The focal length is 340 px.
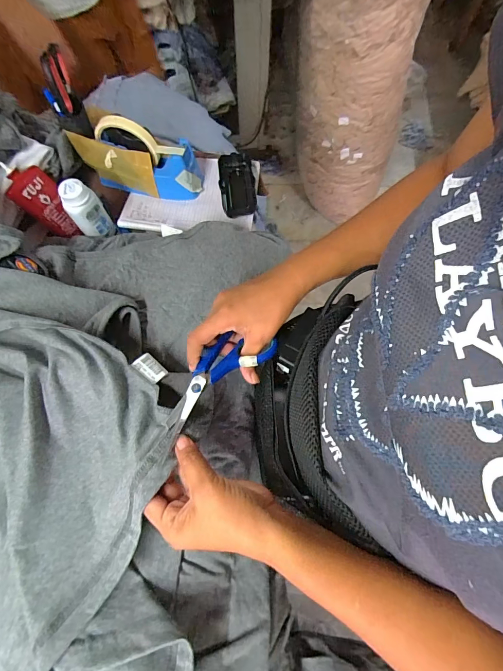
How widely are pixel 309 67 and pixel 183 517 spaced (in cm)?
128.1

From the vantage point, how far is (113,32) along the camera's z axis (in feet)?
2.890

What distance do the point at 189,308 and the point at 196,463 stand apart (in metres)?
0.196

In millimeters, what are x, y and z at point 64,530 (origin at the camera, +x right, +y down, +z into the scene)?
(-179, 186, 325)

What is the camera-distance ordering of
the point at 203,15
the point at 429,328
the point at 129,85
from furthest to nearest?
the point at 203,15 → the point at 129,85 → the point at 429,328

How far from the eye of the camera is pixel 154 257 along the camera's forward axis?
450 millimetres

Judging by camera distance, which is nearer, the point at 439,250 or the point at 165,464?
the point at 439,250

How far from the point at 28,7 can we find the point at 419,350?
1.008 meters

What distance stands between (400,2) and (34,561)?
1.357 m

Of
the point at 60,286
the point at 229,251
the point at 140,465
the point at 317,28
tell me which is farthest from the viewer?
the point at 317,28

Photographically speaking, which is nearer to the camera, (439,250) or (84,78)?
(439,250)

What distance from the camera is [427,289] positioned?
0.182m

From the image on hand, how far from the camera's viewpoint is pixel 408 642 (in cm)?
23.6

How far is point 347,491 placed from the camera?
0.877ft

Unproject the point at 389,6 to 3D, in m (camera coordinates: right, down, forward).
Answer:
(0.360, -0.859, 0.891)

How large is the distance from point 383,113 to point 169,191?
3.230 feet

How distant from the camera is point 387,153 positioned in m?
1.305

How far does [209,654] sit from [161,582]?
0.243 ft

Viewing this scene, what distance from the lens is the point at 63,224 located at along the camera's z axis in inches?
19.70

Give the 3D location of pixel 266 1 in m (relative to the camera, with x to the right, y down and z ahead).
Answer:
(0.048, -1.099, 1.121)

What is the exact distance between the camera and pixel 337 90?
1087 millimetres

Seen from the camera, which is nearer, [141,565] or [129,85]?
[141,565]

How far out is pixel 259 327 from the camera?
352 mm
